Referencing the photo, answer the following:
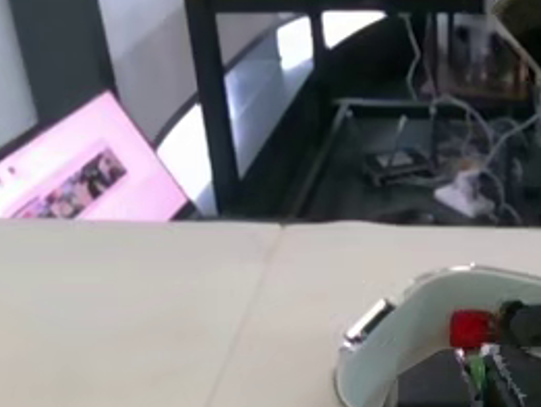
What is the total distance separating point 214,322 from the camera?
564 millimetres

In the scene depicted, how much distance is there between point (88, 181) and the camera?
101.4cm

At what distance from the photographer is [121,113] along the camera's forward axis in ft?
3.601

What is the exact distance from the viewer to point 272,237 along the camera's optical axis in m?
0.673

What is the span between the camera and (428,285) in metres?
0.446

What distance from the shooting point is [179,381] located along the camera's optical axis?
51.1cm

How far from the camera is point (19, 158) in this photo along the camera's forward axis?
966mm

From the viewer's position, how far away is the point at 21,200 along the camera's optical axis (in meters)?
0.947

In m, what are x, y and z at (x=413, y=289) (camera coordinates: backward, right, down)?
(-0.438, 0.078, 0.046)

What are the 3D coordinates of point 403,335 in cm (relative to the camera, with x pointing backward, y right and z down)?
(-43.4, 7.2, 7.1)

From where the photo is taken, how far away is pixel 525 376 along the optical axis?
0.248 ft
